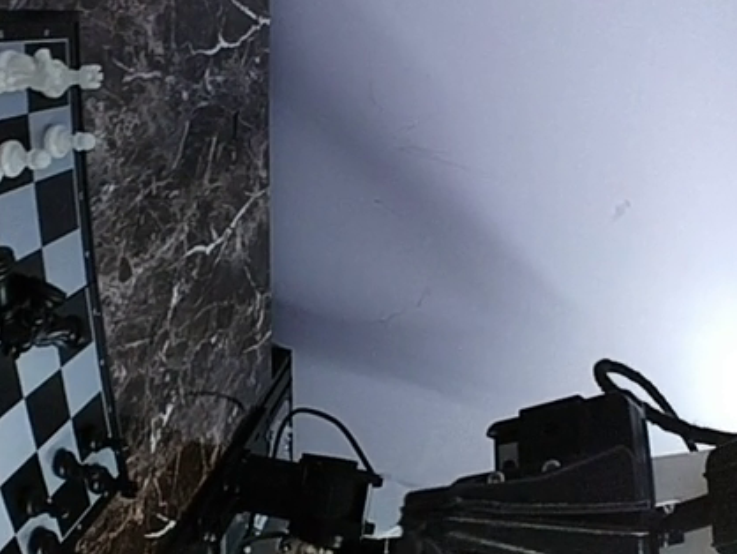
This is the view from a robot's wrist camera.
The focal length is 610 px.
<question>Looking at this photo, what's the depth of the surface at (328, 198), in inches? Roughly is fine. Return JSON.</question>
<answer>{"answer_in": 28}</answer>
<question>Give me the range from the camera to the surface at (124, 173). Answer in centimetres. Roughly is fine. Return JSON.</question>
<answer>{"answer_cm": 35}</answer>
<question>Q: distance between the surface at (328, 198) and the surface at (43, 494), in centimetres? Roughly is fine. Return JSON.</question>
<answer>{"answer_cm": 50}</answer>
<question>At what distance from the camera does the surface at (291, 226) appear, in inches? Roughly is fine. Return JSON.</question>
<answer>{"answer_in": 28}</answer>
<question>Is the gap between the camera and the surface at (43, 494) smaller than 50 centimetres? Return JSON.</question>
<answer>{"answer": true}</answer>
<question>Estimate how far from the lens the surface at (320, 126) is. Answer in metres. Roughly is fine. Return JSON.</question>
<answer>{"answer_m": 0.67}</answer>
